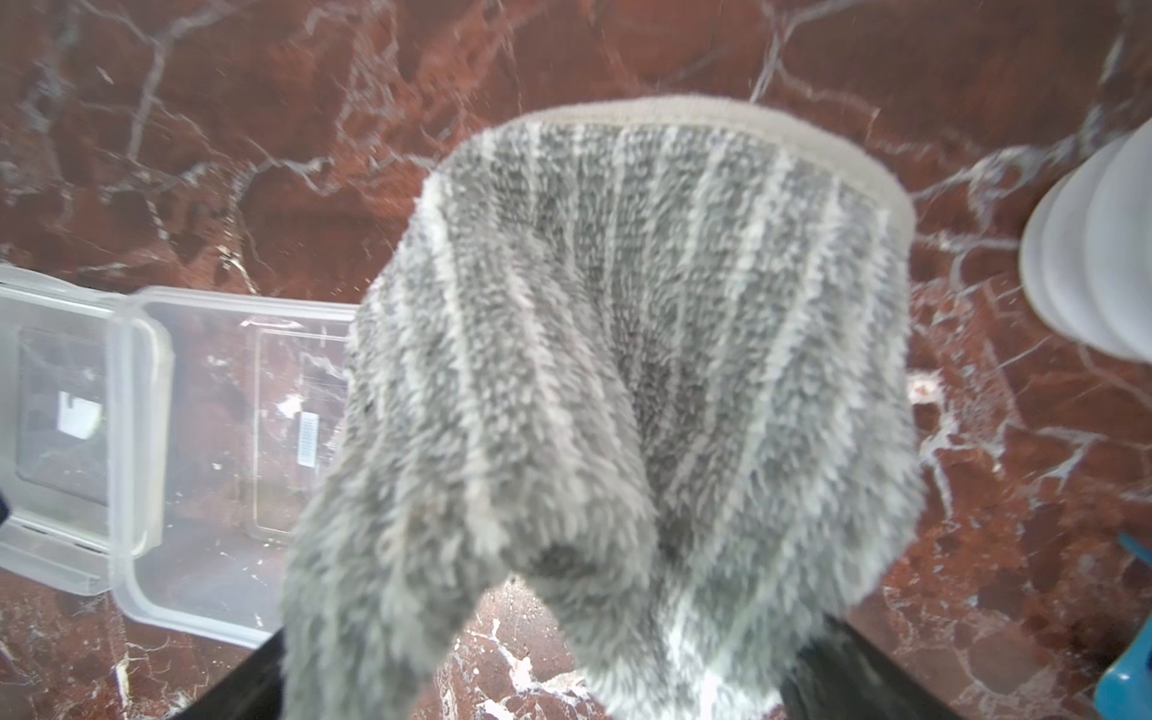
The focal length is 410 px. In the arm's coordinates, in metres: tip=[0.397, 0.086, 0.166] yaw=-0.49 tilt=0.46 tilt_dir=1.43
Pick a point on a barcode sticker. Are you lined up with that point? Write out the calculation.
Barcode sticker: at (309, 421)
Going straight down, the gripper lands at: (607, 441)
Error right in the image ≈ -0.205 m
Error up in the image ≈ 0.005 m
Image right, in the arm's axes = (cos(yaw), sin(yaw)) = (cos(-0.49), sin(-0.49)) = (0.882, -0.471)
Image up, in the arm's axes = (-sin(yaw), cos(yaw)) = (0.471, 0.882)
Move = error right × image right + error up × image up = -0.205 × (0.882, -0.471) + 0.005 × (0.471, 0.882) = (-0.178, 0.101) m
Goal = tip + move = (0.397, 0.086) + (-0.178, 0.101) = (0.219, 0.187) m
Distance to move = √((-0.178)² + 0.101²) = 0.205 m
Lined up (within 0.02 m)? 0.205 ≥ 0.02, so no
